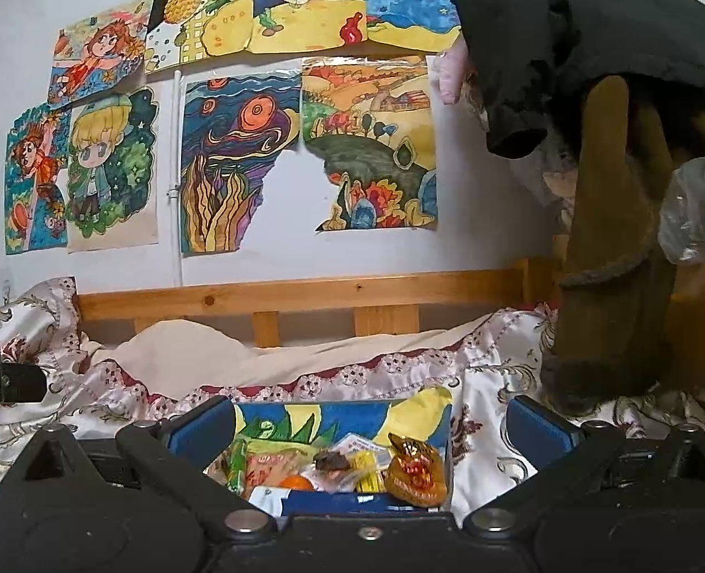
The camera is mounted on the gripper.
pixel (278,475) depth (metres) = 0.389
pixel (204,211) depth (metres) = 0.782
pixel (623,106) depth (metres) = 0.324
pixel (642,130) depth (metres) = 0.333
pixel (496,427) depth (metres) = 0.441
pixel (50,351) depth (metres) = 0.582
